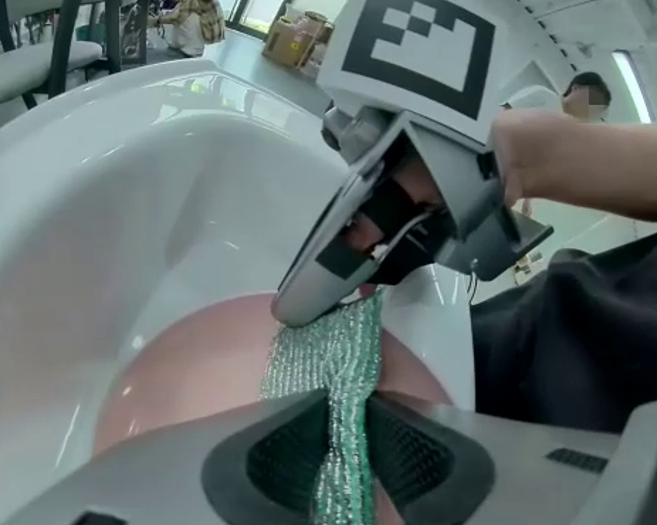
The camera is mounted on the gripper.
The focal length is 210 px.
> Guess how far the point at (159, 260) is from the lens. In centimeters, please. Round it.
17 centimeters.
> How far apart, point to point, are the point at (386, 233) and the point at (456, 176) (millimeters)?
41 millimeters.
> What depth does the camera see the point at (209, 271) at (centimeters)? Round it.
20 centimeters.
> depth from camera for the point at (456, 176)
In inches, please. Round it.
3 inches.
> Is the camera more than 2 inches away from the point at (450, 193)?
Yes.
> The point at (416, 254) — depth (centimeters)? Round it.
15 centimeters.
